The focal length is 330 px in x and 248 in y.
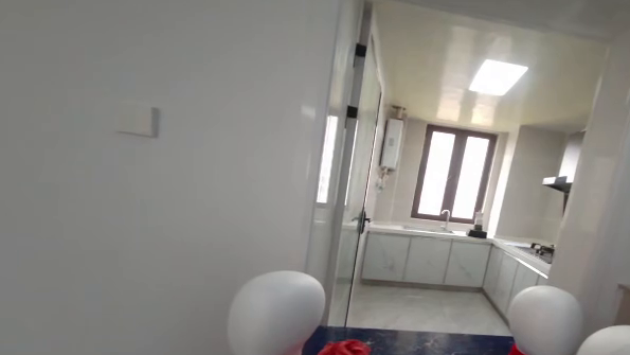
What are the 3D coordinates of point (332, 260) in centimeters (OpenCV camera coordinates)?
(4.2, 39.1, 124.5)

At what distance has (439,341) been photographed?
2.646ft

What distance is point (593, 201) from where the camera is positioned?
0.82 m

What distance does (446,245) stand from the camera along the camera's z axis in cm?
367.8

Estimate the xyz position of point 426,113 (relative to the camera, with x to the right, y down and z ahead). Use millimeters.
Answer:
(1084, -895, 3507)

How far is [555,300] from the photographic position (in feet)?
1.77

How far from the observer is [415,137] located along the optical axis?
12.256 feet

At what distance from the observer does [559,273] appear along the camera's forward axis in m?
0.92

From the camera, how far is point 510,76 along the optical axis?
2000 mm

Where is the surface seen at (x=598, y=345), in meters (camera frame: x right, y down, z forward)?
(0.336, 0.273, 0.286)

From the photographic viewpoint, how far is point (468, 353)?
71.1cm

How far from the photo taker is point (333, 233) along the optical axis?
127.5 cm
